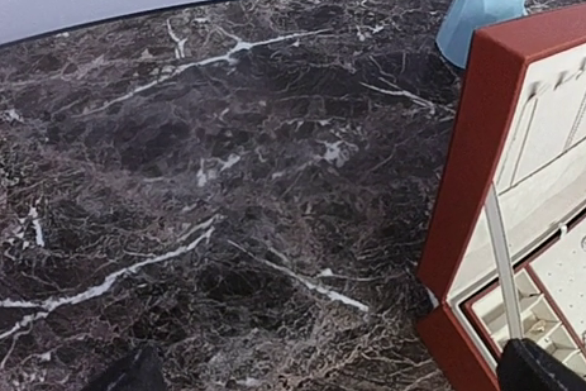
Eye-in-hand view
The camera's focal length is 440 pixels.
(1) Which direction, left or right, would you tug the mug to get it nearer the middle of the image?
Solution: left
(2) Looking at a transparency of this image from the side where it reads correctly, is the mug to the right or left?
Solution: right
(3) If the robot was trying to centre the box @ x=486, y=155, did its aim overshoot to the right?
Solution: no
